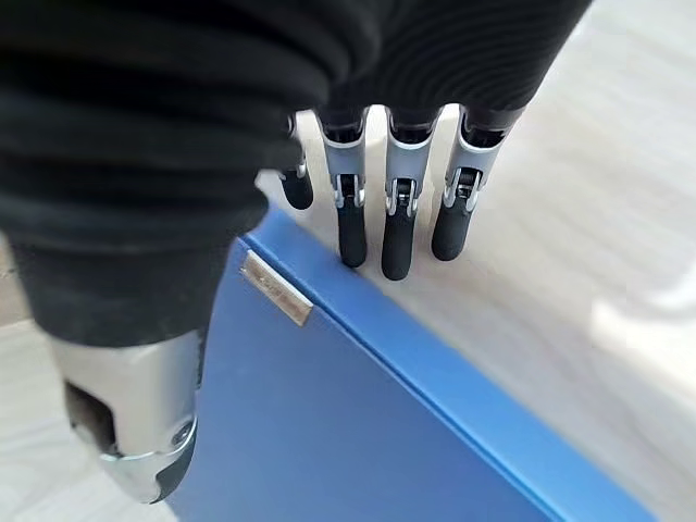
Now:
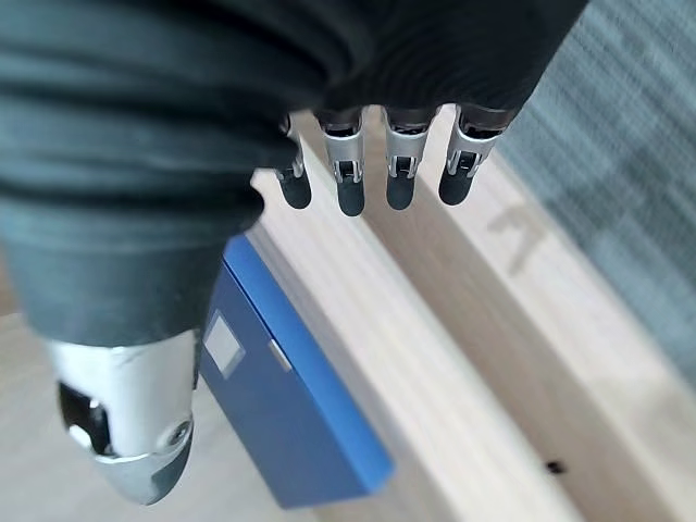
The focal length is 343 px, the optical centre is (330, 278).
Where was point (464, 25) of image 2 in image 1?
on the gripper
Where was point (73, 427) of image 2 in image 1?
on the gripper
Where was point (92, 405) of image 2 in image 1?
on the gripper
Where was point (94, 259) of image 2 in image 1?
on the gripper
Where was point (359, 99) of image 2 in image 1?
on the gripper
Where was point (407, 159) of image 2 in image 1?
on the gripper
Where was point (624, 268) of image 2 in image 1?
out of view
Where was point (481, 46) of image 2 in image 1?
on the gripper
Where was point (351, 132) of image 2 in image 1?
on the gripper
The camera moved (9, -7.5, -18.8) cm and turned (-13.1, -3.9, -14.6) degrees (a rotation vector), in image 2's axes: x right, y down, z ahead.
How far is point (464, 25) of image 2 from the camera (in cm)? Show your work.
In image 1: it moves with the camera, so can't triangulate
Depth by eye ≈ 5.6 cm
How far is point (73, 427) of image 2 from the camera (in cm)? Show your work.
In image 1: it moves with the camera, so can't triangulate
Depth by eye ≈ 7.7 cm
